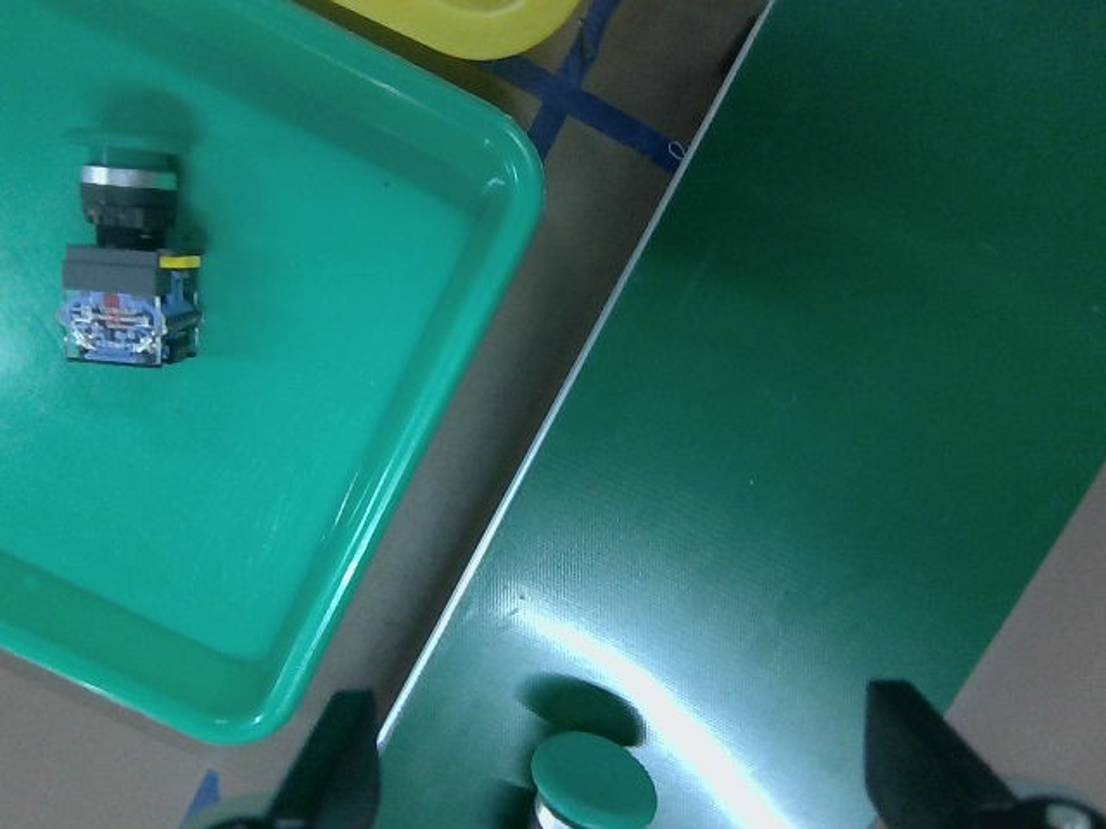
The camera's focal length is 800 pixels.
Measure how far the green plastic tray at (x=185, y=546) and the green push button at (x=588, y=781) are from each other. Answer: Around 18.0 cm, point to point.
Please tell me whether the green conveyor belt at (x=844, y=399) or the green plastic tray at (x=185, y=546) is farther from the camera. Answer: The more distant is the green plastic tray.
